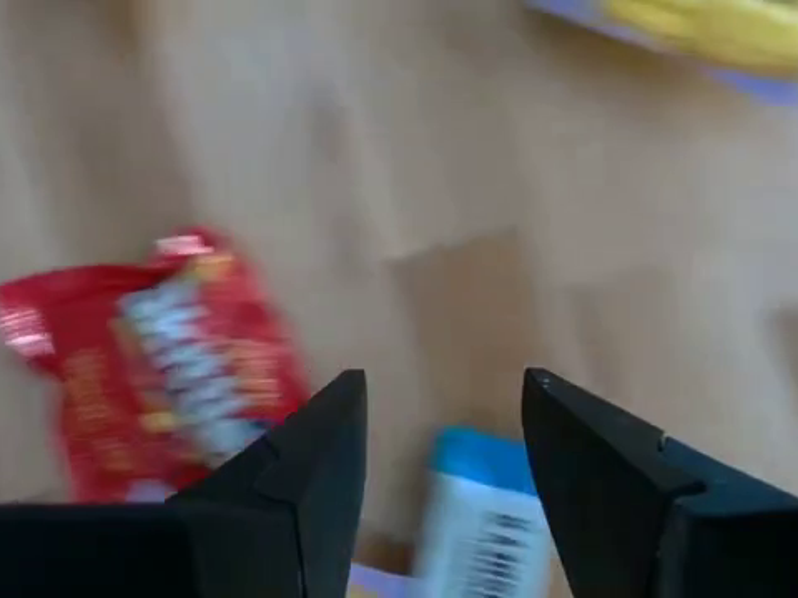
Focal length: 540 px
(1) After mirroring the image left-to-right, which would appear higher, the red packet @ (143, 374) or the blue-and-white bar?
Solution: the red packet
(2) Treated as a south-up map, would the red packet @ (143, 374) lie to the north of the blue-and-white bar?
Solution: no
(3) Would a robot that believes the red packet @ (143, 374) is further right than the blue-and-white bar in this view be mistaken?
Solution: yes
(4) Which direction, right or left, is a sideways-moving arm going if it passes over the red packet @ (143, 374) before the blue-and-white bar?
Solution: right
